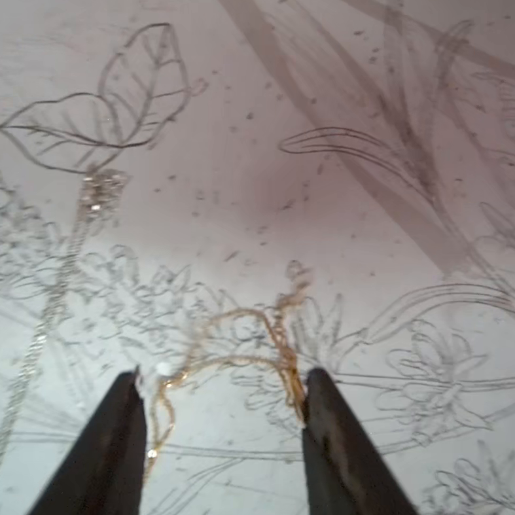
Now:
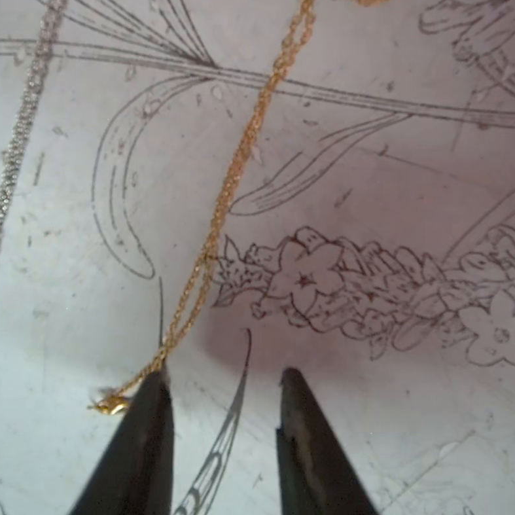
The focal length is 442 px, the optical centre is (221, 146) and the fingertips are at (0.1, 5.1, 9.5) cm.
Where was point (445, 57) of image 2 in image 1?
[262, 422]
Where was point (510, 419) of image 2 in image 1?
out of view
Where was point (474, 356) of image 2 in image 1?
out of view
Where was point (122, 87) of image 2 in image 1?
[56, 457]
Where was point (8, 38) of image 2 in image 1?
out of view
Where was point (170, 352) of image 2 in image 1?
out of view
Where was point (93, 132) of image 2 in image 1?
[35, 488]
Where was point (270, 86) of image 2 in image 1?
[155, 448]
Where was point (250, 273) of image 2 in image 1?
out of view
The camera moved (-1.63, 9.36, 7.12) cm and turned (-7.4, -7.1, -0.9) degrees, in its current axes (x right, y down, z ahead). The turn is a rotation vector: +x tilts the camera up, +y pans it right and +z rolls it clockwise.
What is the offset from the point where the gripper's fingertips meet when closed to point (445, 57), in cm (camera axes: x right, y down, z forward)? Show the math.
In image 1: (262, 422)
Lens distortion: small, but non-square pixels can throw off triangulation
Depth by eye ≈ 10.1 cm
Right of the camera = (x - centre x) × depth / focal length = (445 - 221) × 10.1 / 442 = 5.1 cm
Down from the camera = (y - centre y) × depth / focal length = (57 - 146) × 10.1 / 442 = -2.0 cm
From the fingertips = (right, down, depth) - fingertips = (5.1, -2.0, 10.1) - (0.1, 5.1, 9.5) = (5.0, -7.1, 0.6) cm
Is that point where the fingertips would close? no
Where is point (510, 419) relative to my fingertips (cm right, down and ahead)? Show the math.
In image 1: out of view, so can't triangulate
Depth by eye ≈ 11.6 cm
Right of the camera ≈ 7.6 cm
Down from the camera ≈ 6.7 cm
From the fingertips = (right, down, depth) - fingertips = (7.6, 6.7, 11.6) - (0.1, 5.1, 9.5) = (7.5, 1.6, 2.1) cm
Is that point where the fingertips would close? no
